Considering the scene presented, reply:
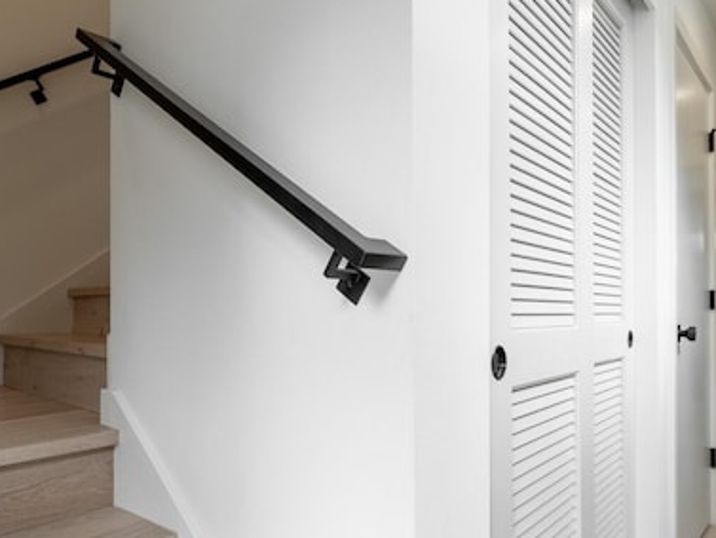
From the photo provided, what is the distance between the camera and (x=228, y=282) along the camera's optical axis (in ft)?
3.64

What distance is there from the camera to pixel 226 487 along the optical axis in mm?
1093

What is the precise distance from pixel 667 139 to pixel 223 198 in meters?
1.65

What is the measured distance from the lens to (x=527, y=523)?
116cm

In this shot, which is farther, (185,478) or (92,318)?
(92,318)

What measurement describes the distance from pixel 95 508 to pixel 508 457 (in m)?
0.93

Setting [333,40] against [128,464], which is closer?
[333,40]

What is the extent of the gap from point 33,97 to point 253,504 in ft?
6.55

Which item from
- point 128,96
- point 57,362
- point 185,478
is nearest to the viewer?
point 185,478

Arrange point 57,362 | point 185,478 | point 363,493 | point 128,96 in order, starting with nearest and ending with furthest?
point 363,493 < point 185,478 < point 128,96 < point 57,362

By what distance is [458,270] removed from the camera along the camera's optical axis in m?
0.95

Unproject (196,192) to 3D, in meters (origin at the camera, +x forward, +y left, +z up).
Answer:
(1.21, 0.33, 0.15)

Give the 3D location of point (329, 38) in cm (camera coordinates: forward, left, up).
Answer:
(97, 5, 36)

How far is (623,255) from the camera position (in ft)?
6.44

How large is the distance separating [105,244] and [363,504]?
210cm

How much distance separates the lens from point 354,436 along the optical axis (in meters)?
0.88

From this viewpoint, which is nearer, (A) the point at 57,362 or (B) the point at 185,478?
(B) the point at 185,478

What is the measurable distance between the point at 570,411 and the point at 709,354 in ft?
5.55

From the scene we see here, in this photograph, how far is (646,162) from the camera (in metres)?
2.03

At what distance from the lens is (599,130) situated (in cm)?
182

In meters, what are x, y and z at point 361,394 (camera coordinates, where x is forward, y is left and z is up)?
(0.87, 0.00, -0.19)

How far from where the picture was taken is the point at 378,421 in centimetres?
84

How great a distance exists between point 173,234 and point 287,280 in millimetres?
400
